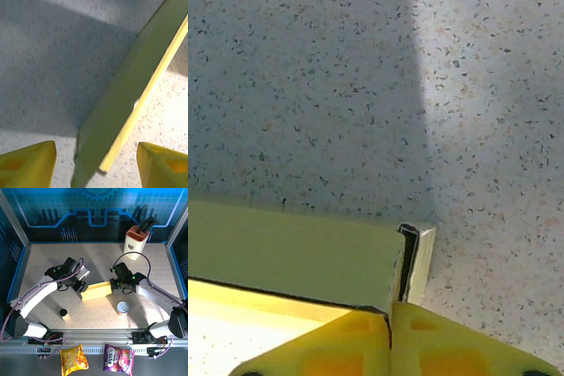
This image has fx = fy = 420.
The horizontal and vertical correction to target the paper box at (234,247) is 1.6 inches left and 0.2 inches up.
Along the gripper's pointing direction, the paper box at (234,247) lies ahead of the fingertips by 0.8 inches.
